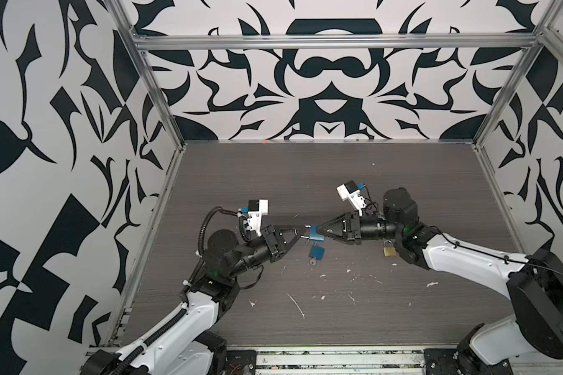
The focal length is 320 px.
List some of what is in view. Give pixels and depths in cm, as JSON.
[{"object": "aluminium base rail", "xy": [275, 367], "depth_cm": 76.6}]
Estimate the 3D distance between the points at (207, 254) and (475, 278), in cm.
48.6
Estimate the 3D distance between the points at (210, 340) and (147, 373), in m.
0.277
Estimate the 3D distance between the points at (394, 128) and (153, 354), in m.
1.058
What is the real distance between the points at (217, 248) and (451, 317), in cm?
63.7
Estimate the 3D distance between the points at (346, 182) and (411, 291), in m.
0.378
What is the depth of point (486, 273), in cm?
52.1
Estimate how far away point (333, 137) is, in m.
1.274
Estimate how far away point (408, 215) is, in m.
0.642
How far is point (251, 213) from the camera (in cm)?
73.3
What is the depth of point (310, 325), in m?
0.821
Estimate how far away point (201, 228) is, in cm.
59.2
